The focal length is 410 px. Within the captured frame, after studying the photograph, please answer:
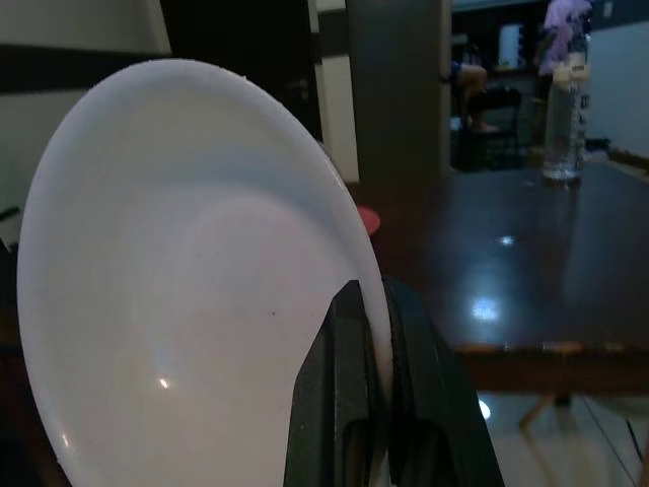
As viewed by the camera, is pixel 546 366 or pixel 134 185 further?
pixel 546 366

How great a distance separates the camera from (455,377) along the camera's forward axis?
0.070m

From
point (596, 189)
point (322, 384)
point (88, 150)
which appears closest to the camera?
point (322, 384)

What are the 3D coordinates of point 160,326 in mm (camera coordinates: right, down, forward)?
(-59, 32, 147)

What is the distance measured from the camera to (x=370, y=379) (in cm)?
7.2

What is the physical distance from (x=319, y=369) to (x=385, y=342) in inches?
0.57

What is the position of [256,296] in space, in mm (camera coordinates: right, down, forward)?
(-23, 20, 132)

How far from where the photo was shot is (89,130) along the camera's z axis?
4.42 inches

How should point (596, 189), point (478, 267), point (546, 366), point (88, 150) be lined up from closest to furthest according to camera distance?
point (88, 150) < point (546, 366) < point (478, 267) < point (596, 189)

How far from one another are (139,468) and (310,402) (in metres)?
0.095

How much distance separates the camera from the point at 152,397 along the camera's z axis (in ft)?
0.460

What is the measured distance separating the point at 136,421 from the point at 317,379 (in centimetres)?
9.8

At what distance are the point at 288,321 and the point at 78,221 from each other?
0.249ft

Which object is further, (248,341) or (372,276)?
(248,341)

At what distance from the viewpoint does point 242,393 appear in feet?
0.442

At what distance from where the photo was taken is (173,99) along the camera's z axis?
104mm

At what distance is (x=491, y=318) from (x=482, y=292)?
0.168 feet

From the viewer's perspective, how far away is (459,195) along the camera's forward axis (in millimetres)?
847

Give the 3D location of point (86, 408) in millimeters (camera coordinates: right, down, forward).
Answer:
(-80, 57, 135)

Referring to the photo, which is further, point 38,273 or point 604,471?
point 604,471

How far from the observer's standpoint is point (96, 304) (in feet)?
0.468

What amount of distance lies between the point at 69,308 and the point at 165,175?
58 millimetres

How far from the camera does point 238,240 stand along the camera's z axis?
13.5cm
